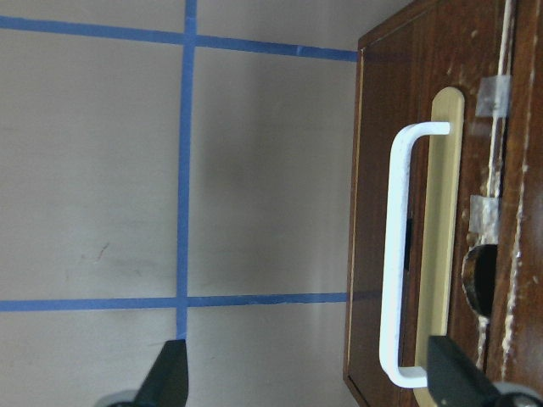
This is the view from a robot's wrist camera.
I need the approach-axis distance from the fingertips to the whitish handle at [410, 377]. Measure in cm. About 8 centimeters.
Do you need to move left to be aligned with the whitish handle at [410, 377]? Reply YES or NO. NO.
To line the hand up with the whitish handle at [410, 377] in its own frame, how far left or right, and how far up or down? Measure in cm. 7 centimeters to the right; 6 centimeters down.
